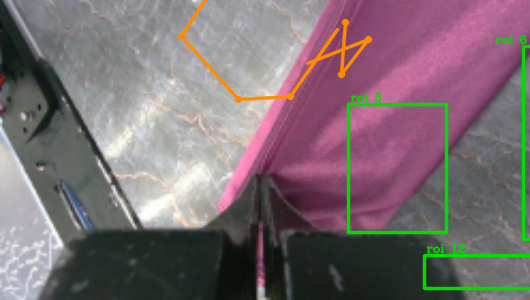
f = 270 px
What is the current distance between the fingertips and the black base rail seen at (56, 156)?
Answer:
0.245 m.
